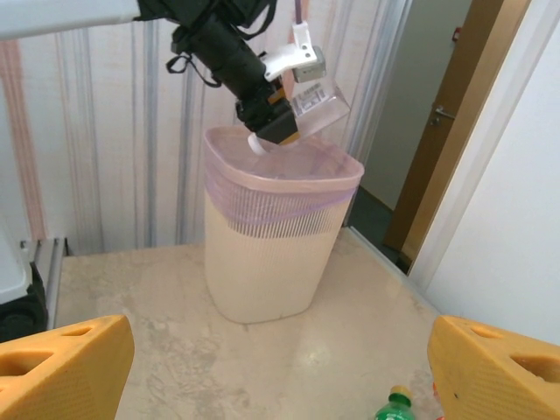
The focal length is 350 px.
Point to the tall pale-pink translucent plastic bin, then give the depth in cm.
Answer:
[262,262], 55.4 cm

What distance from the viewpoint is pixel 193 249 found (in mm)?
796

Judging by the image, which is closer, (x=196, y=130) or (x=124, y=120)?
(x=124, y=120)

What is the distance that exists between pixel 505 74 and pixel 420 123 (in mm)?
2076

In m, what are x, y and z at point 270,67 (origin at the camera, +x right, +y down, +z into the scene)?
(-0.009, -0.182, 0.446)

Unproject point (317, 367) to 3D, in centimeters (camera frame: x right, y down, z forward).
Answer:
(6.5, 26.6, 57.0)

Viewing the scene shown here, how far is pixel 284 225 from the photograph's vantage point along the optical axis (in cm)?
52.1

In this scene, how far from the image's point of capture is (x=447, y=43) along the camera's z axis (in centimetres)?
237.5

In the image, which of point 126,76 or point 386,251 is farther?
point 386,251

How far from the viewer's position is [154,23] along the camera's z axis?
628mm

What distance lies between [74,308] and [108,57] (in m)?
0.452

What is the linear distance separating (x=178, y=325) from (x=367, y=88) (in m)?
0.706

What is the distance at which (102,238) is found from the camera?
790 mm

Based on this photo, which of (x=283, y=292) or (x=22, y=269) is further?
(x=283, y=292)

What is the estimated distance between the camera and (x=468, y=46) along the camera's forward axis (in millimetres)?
1849

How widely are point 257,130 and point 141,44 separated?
346 mm

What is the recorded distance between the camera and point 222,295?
2.012 ft

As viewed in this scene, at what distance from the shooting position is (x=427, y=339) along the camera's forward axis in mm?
671
